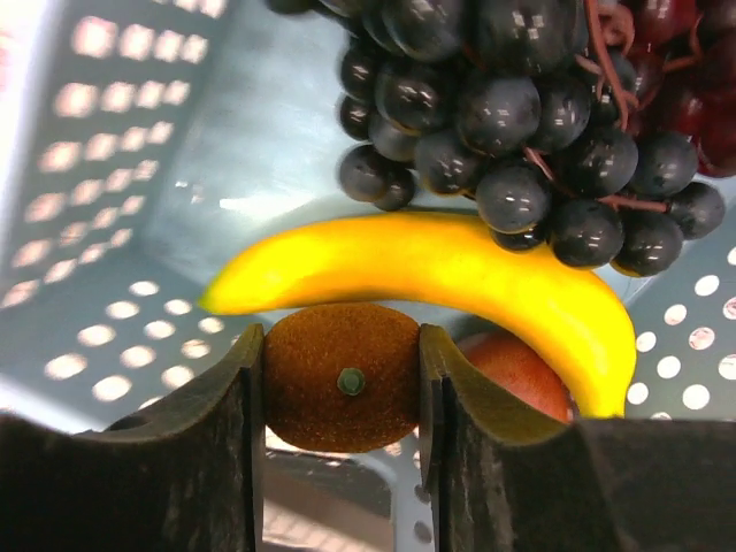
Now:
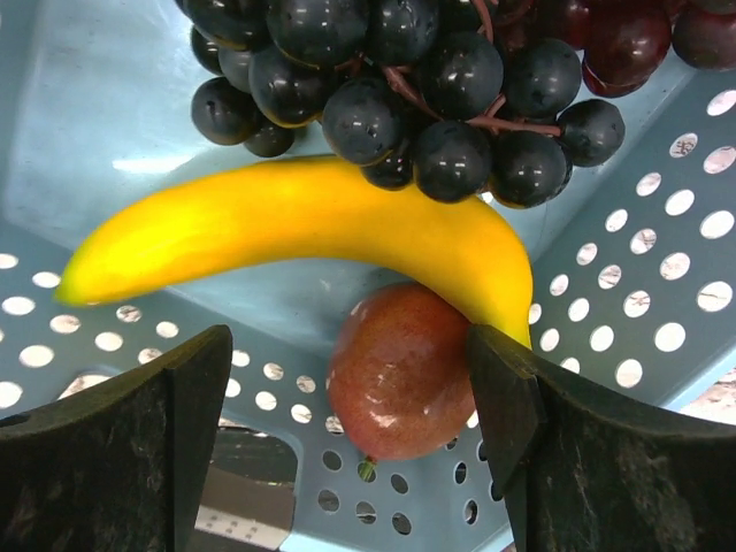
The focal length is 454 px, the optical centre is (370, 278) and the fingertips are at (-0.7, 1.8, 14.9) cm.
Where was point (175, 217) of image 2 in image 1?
[313, 254]
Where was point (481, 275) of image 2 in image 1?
[591, 341]
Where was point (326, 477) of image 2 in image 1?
[418, 510]
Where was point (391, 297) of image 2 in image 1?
[491, 345]
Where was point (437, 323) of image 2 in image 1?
[537, 375]
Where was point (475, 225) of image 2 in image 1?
[588, 291]
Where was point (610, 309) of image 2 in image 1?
[703, 370]
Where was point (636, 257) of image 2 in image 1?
[729, 321]
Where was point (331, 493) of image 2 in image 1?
[425, 526]
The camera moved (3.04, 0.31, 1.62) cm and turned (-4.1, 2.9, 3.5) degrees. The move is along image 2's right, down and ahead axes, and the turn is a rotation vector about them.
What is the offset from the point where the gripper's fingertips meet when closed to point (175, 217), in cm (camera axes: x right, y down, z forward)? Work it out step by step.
Same point in image 1: (313, 254)
Lens distortion: small
With the camera's turn undone = (313, 254) rotated by (4.1, -2.9, -3.5) degrees = (287, 225)
Parallax in x = 287 − 175 = 112 px
Pixels from centre = 287 − 370 = -83 px
Depth = (focal length × move right − pixels from centre × move ahead) / parallax = (454 × 3.04 − (-83) × 1.62) / 112 = (1380.16 − (-134.46)) / 112 = 1514.62 / 112 = 13.5 cm
Right of the camera = (x − centre x) × depth / focal length = (175 − 370) × 13.5 / 454 = -5.8 cm
Down from the camera = (y − centre y) × depth / focal length = (217 − 278) × 13.5 / 454 = -1.8 cm
From the fingertips = (right, down, depth) − fingertips = (-5.8, -1.8, 13.5) − (-0.7, 1.8, 14.9) = (-5.1, -3.6, -1.4) cm
Would the fingertips close on that exact spot? no
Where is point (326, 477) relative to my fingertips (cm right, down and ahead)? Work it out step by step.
Same point in image 1: (418, 510)
Lens distortion: small
With the camera's turn undone = (418, 510) rotated by (4.1, -2.9, -3.5) degrees = (406, 467)
Parallax in x = 406 − 326 = 80 px
Pixels from centre = 406 − 370 = 36 px
Depth = (focal length × move right − pixels from centre × move ahead) / parallax = (454 × 3.04 − 36 × 1.62) / 80 = (1380.16 − 58.32) / 80 = 1321.84 / 80 = 16.5 cm
Right of the camera = (x − centre x) × depth / focal length = (326 − 370) × 16.5 / 454 = -1.6 cm
Down from the camera = (y − centre y) × depth / focal length = (477 − 278) × 16.5 / 454 = 7.2 cm
From the fingertips = (right, down, depth) − fingertips = (-1.6, 7.2, 16.5) − (-0.7, 1.8, 14.9) = (-0.9, 5.4, 1.6) cm
Would the fingertips close on that exact spot? no
